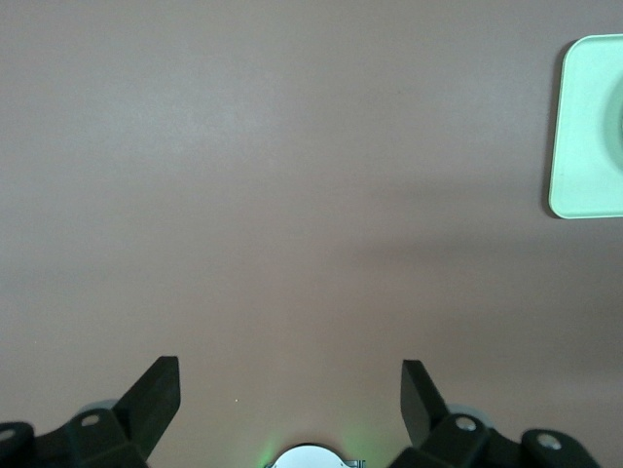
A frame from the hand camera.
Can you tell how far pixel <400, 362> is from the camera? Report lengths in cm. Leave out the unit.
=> 67.0
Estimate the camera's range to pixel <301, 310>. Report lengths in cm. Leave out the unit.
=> 64.9
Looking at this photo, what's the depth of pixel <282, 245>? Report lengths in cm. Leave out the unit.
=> 62.2
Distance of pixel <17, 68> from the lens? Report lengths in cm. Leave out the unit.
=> 56.1
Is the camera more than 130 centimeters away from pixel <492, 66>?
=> no
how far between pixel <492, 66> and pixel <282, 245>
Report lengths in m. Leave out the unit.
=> 0.418
